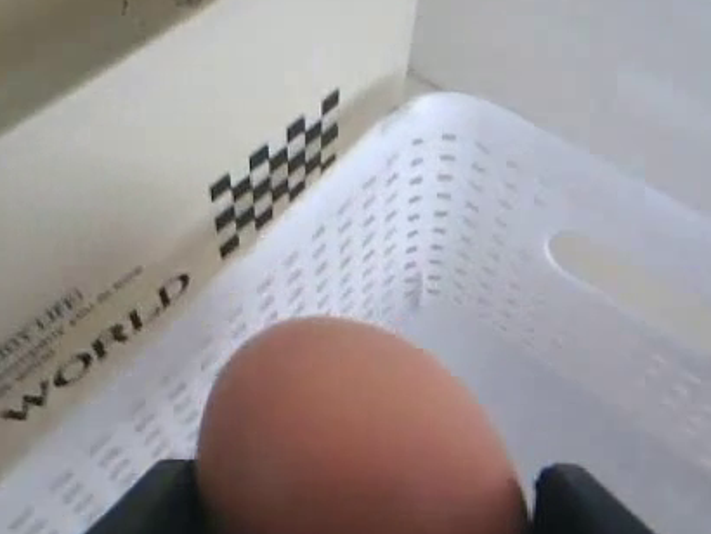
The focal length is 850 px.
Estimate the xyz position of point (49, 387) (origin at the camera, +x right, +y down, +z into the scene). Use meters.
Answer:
(-0.072, 0.028, 0.202)

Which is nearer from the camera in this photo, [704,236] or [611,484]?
[704,236]

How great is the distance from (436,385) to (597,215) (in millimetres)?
114

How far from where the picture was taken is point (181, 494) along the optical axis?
0.104 metres

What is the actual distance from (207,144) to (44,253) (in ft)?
0.136

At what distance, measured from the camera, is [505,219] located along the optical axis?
0.232 meters

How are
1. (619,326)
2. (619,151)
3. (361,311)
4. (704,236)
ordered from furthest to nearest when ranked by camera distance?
(619,151) → (361,311) → (619,326) → (704,236)

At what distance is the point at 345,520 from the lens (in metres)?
0.103

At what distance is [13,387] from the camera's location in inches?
7.51

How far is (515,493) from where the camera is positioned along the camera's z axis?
0.373 feet

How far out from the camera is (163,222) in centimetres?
19.3

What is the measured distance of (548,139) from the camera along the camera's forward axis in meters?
0.207

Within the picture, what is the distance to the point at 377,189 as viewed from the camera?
0.218 m

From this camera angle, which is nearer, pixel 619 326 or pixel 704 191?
pixel 619 326

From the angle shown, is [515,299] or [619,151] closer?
[515,299]

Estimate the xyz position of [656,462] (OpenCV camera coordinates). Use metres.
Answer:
(0.088, 0.057, 0.250)

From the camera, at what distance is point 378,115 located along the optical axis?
0.248m

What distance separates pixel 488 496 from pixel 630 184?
0.115m

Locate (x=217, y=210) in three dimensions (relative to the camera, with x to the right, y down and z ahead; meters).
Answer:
(-0.034, -0.014, 0.209)

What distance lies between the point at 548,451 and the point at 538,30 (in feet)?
0.451

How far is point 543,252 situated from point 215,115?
9.9 centimetres

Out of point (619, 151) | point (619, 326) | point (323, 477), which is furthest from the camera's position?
point (619, 151)

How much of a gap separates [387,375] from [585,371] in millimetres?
160
